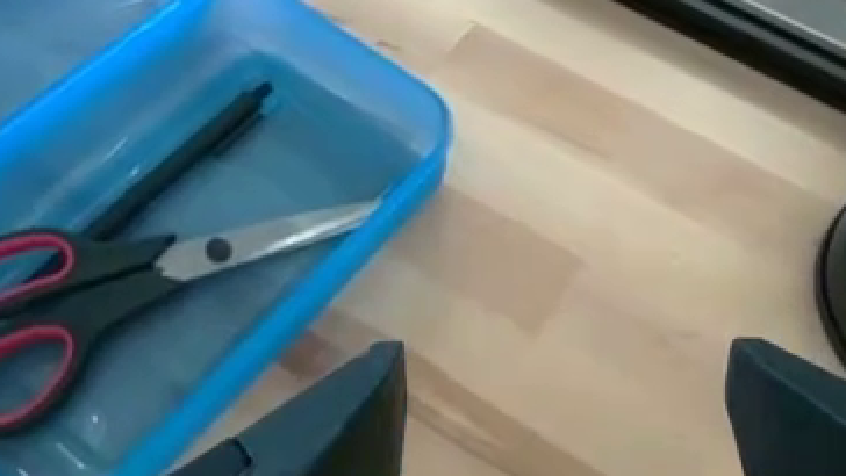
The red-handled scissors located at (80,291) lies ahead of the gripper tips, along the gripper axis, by one hundred seventy millimetres.
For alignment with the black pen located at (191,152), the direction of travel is left.
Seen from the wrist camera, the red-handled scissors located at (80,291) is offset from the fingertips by one hundred seventy-eight millimetres left.
